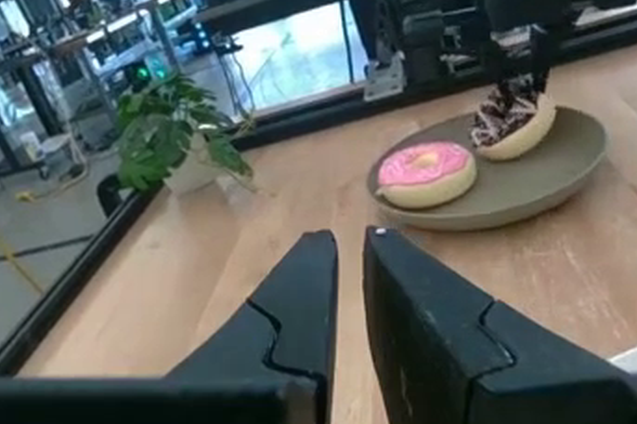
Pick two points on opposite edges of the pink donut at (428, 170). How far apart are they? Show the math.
Real size ≈ 7.6 cm
Opposite edges: (379, 182), (473, 168)
Size in pixels = √((473 - 379)² + (182 - 168)²) = 95 px
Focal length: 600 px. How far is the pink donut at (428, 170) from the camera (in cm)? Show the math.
Depth = focal length × real size / size in pixels = 600 × 7.6 / 95 = 48.0 cm
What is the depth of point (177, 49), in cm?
432.0
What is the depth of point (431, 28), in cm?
50.6
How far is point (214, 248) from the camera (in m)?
0.57
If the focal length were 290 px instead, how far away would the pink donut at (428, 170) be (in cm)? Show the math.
Depth = focal length × real size / size in pixels = 290 × 7.6 / 95 = 23.2 cm
